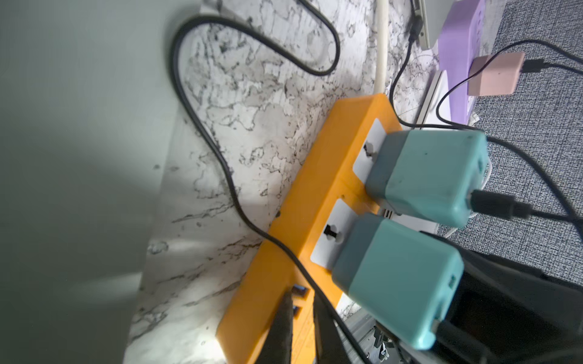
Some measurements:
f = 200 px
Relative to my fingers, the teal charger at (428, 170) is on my right.
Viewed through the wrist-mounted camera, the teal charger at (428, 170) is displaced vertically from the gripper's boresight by 1.9 inches up.
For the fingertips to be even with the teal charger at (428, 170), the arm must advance 1.3 inches.
